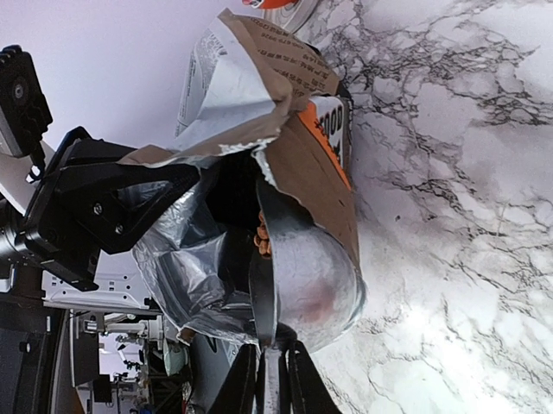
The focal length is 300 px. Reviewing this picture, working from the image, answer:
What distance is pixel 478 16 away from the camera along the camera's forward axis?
148 millimetres

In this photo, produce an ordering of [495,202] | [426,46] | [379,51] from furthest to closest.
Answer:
[379,51], [426,46], [495,202]

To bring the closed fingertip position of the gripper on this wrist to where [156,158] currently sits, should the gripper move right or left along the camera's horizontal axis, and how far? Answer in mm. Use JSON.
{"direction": "left", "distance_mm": 60}

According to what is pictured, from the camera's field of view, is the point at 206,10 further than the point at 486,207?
Yes

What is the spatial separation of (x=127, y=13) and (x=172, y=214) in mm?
516

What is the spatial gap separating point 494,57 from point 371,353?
243 mm

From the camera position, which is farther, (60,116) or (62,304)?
(60,116)

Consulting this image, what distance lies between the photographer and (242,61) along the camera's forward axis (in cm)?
13.7

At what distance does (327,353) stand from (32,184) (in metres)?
0.29

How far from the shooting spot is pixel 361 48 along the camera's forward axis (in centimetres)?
26.9

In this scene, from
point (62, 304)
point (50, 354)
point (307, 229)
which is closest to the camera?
point (307, 229)

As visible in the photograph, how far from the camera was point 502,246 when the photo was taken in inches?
5.35

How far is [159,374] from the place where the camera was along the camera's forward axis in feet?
10.02

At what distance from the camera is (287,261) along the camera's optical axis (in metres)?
0.10

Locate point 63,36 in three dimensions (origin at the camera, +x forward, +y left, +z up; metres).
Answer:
(0.426, 0.407, 0.333)

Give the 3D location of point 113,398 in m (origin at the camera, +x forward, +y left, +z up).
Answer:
(2.550, 1.754, -2.180)

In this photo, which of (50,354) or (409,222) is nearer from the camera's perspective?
(409,222)

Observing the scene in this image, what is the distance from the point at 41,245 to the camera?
12.8cm

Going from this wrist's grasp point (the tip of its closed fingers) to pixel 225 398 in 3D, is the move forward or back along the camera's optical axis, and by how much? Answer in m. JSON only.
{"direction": "back", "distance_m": 0.032}

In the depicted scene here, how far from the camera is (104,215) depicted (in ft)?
0.51

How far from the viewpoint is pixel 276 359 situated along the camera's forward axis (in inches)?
3.24

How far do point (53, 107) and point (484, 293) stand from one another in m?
0.71

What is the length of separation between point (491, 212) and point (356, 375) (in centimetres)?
17.5

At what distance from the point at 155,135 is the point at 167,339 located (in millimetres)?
588

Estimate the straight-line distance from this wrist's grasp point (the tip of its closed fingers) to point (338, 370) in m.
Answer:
0.20

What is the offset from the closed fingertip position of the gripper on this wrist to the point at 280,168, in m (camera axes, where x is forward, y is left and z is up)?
(0.018, -0.003, 0.065)

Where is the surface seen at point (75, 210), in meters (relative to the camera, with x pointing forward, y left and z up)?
(0.142, 0.108, -0.003)
